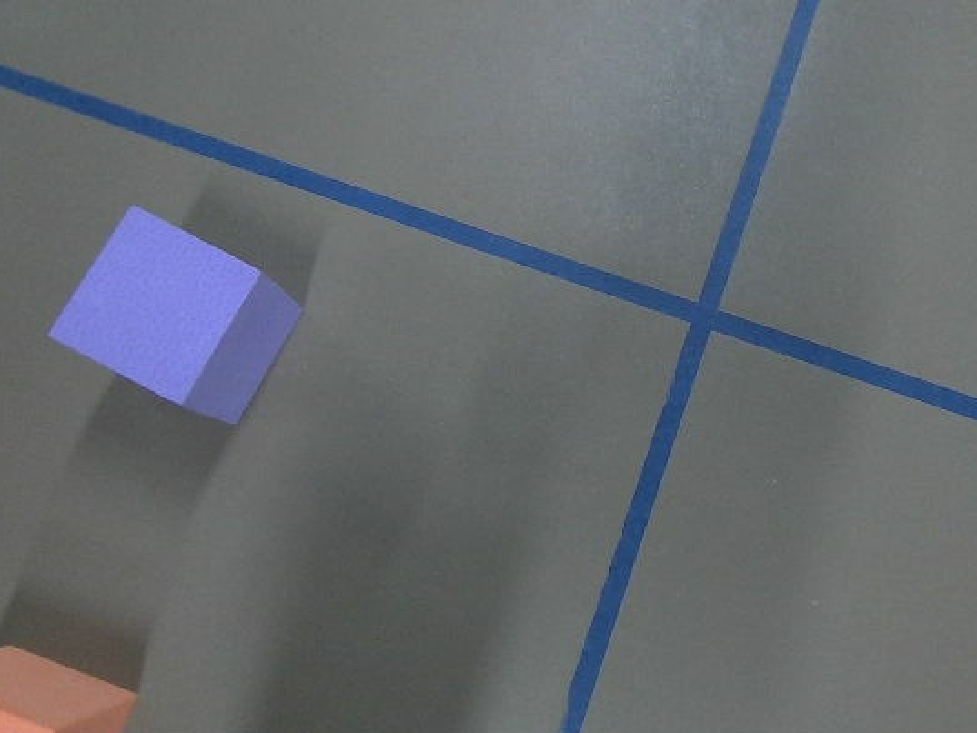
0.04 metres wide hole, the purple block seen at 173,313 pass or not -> no
